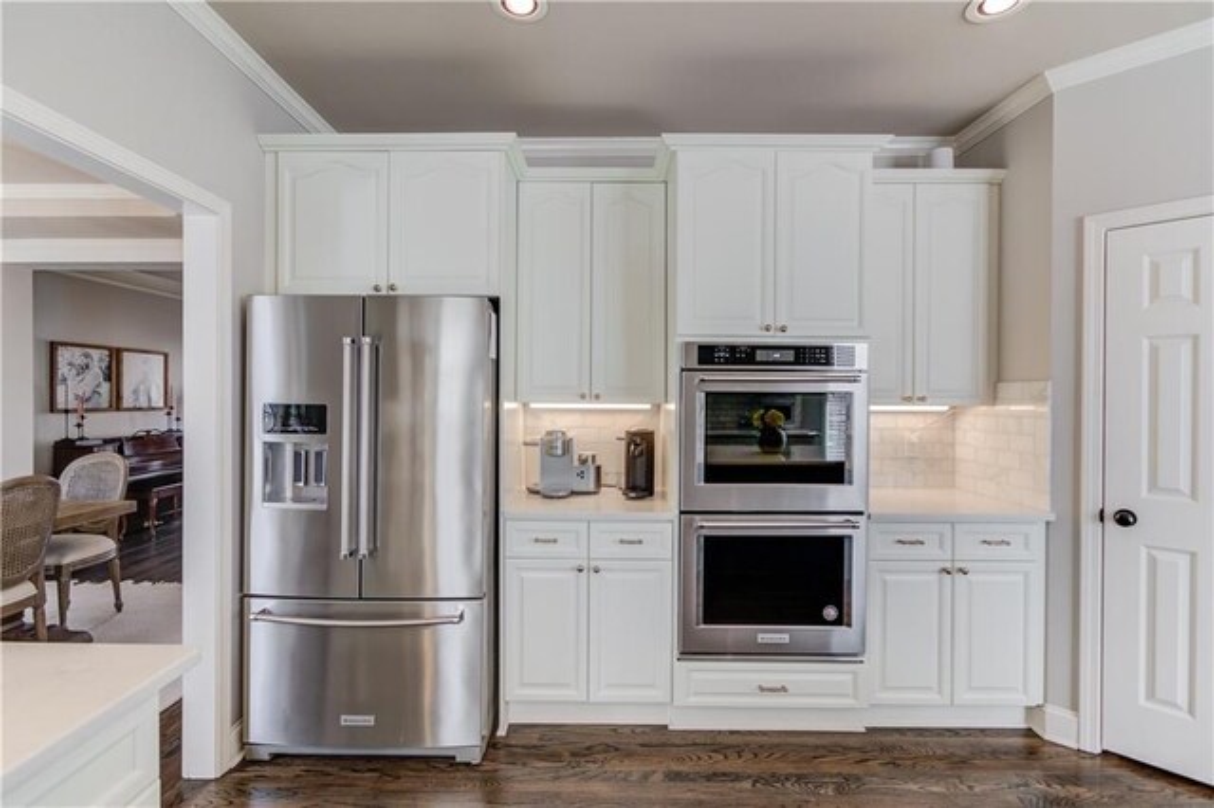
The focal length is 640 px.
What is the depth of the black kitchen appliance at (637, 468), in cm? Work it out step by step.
Edge pixels: (639, 428), (638, 499)
Real span ≈ 35.1 cm
Span in the image = sqrt((639 - 638)^2 + (499 - 428)^2) = 71 px
Depth = focal length * real span / span in the image = 640 * 35.1 / 71 = 316.4 cm
